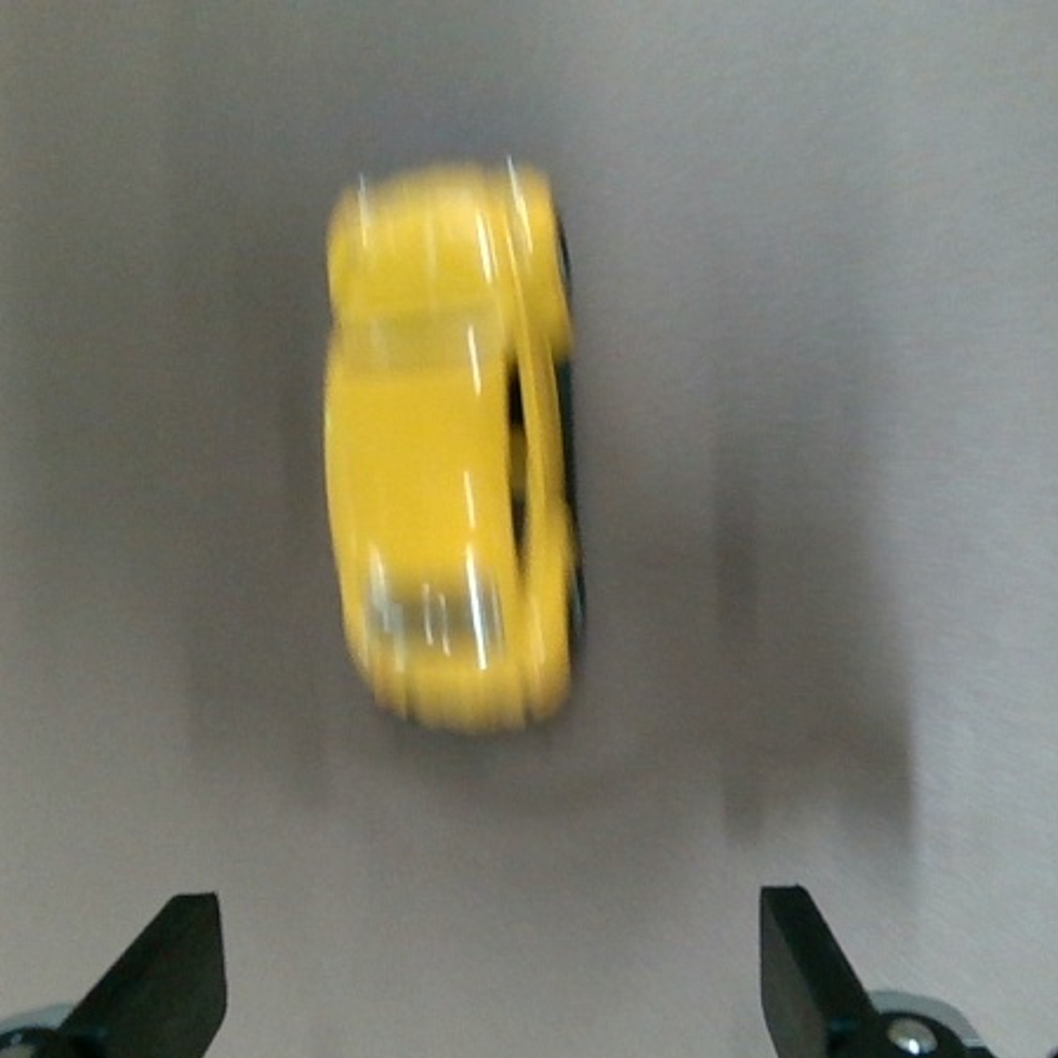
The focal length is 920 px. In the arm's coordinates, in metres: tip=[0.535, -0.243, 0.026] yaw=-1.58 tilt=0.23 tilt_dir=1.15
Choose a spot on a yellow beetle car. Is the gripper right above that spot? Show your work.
Yellow beetle car: pixel (446, 382)
Going straight down, the gripper lands at: (528, 851)
Offset right in the image ≈ -0.004 m
Offset up in the image ≈ 0.091 m
Image right, in the arm's axes = (cos(yaw), sin(yaw)) = (cos(-1.58), sin(-1.58)) = (-0.009, -1.000)
Image up, in the arm's axes = (-sin(yaw), cos(yaw)) = (1.000, -0.009)
Move = offset right × image right + offset up × image up = -0.004 × (-0.009, -1.000) + 0.091 × (1.000, -0.009) = (0.091, 0.003) m
Target = tip + move = (0.535, -0.243) + (0.091, 0.003) = (0.626, -0.240) m
Length of the move = √(0.091² + 0.003²) = 0.091 m
Lined up (within 0.02 m)? 0.091 ≥ 0.02, so no
